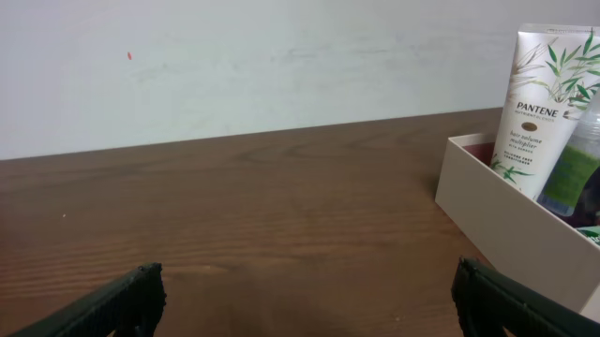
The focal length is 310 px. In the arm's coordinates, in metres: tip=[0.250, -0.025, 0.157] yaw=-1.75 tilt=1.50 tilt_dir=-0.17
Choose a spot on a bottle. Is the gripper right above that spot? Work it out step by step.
Bottle: pixel (569, 197)
Where the gripper would land: below the image
Error right in the image ≈ 0.283 m
Error up in the image ≈ 0.201 m
Image right, in the arm's axes = (cos(yaw), sin(yaw)) = (cos(-1.75), sin(-1.75)) = (-0.178, -0.984)
Image up, in the arm's axes = (-sin(yaw), cos(yaw)) = (0.984, -0.178)
Move = error right * image right + error up * image up = 0.283 * (-0.178, -0.984) + 0.201 * (0.984, -0.178) = (0.147, -0.314) m
Target = tip + move = (0.250, -0.025) + (0.147, -0.314) = (0.397, -0.339) m
Distance to move = sqrt(0.147^2 + (-0.314)^2) = 0.347 m
Lined up (within 0.02 m)? 0.347 >= 0.02, so no
